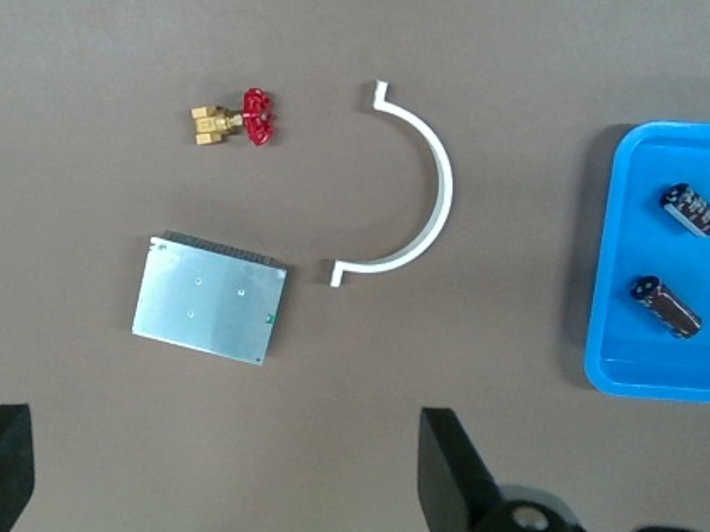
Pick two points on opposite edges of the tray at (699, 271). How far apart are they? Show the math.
Actual size: about 26.1 cm
Opposite edges: (692, 400), (709, 124)
Apparent size = sqrt((709 - 692)^2 + (400 - 124)^2) = 277 px
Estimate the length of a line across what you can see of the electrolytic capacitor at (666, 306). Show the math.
Actual size: about 7.2 cm
Opposite edges: (637, 280), (697, 333)
Apparent size = sqrt((697 - 637)^2 + (333 - 280)^2) = 80 px
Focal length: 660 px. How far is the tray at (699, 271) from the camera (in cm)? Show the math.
Depth = focal length * actual size / apparent size = 660 * 26.1 / 277 = 62.2 cm
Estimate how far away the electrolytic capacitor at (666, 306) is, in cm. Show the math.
Depth = focal length * actual size / apparent size = 660 * 7.2 / 80 = 59.4 cm
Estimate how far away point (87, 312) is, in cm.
66.6
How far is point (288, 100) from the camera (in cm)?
62.4
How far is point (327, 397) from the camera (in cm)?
66.8
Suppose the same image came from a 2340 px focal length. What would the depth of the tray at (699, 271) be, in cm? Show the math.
Depth = focal length * actual size / apparent size = 2340 * 26.1 / 277 = 220.5 cm
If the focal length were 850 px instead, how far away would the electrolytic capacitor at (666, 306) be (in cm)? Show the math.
Depth = focal length * actual size / apparent size = 850 * 7.2 / 80 = 76.5 cm
